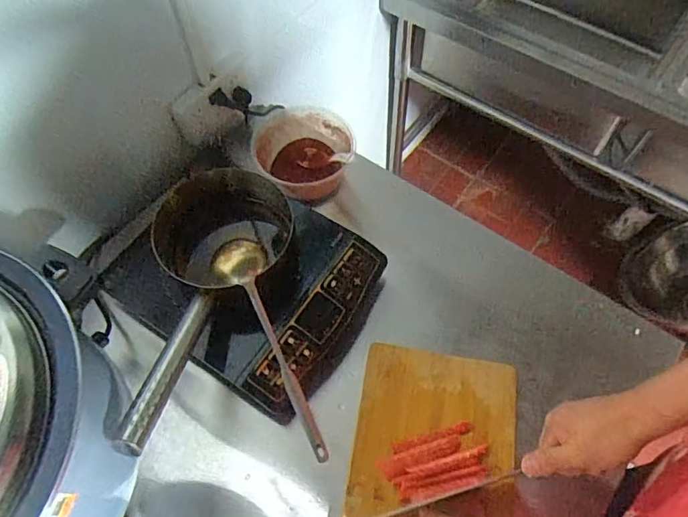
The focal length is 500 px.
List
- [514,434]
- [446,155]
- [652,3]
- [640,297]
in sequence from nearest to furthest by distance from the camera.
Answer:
1. [514,434]
2. [652,3]
3. [640,297]
4. [446,155]

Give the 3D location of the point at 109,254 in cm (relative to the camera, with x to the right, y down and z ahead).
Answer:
(-34.6, -0.6, 73.5)

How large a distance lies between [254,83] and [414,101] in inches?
16.74

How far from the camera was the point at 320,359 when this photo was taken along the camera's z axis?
2.111 ft

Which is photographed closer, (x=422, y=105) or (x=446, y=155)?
(x=422, y=105)

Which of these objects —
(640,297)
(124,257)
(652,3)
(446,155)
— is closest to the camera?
(124,257)

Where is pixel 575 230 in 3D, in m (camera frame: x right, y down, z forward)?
(0.648, -0.079, 1.392)

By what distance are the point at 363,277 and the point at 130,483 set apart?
39.4cm

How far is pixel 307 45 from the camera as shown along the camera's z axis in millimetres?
1168

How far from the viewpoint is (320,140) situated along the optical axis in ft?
2.66

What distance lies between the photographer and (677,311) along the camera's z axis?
131.6cm

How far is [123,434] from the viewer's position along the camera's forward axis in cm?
45.8

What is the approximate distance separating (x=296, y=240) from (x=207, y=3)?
0.71 m

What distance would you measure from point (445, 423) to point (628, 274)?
946 millimetres

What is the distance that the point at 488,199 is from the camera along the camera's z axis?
1.48 m

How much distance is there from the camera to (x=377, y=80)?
1275 mm

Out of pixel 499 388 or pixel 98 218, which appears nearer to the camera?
pixel 499 388

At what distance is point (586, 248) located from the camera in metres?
1.39

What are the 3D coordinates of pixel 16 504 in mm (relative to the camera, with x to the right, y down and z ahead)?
(-262, 197, 398)

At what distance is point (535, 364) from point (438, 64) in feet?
2.16

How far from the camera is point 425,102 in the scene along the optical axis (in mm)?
1348

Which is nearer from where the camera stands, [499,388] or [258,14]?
[499,388]

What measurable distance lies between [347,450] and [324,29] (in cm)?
90.8
